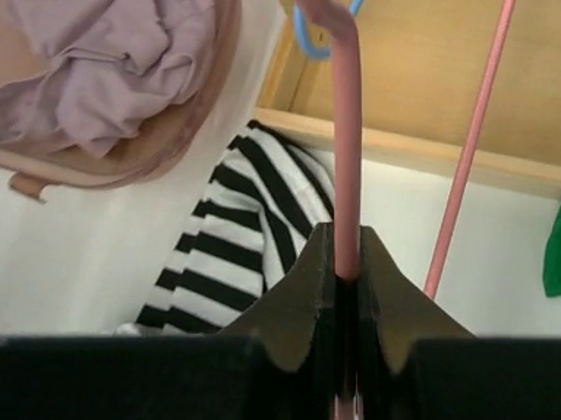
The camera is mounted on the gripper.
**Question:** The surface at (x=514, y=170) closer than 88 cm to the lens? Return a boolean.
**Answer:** True

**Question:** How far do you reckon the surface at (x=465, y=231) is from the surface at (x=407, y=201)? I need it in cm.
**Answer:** ~6.0 cm

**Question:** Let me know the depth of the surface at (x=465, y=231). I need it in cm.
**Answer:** ~50.5 cm

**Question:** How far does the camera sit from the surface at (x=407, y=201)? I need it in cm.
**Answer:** ~52.9 cm

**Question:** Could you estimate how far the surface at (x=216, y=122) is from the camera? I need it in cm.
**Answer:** ~61.5 cm

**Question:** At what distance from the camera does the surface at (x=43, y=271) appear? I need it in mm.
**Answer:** ~638 mm

